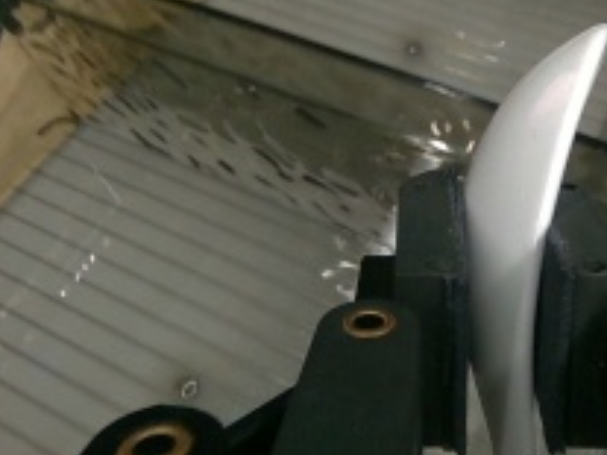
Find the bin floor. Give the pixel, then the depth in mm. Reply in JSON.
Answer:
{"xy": [104, 315], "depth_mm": 248}

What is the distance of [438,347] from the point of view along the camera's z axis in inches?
3.14

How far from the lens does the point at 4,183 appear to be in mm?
285

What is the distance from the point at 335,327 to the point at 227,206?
0.193 meters

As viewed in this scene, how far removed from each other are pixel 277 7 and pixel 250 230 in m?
0.131

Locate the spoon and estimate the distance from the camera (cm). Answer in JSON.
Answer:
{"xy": [529, 151], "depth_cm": 9.6}

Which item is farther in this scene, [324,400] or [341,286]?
[341,286]

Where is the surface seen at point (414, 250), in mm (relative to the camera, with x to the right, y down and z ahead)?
(15, 3, 84)

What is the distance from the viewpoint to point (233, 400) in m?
0.223

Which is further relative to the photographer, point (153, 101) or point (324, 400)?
point (153, 101)

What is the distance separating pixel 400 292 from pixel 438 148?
0.108 meters

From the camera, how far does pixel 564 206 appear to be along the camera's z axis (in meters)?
0.093

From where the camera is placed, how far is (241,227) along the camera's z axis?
10.07 inches

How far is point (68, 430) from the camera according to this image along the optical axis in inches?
9.11

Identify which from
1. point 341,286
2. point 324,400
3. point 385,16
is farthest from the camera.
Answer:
point 385,16

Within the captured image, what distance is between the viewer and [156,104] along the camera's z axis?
246 mm

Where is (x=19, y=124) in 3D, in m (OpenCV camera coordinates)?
(-0.113, -0.042, 0.282)

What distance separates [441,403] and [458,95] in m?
0.113

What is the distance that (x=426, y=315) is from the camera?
7.9 centimetres
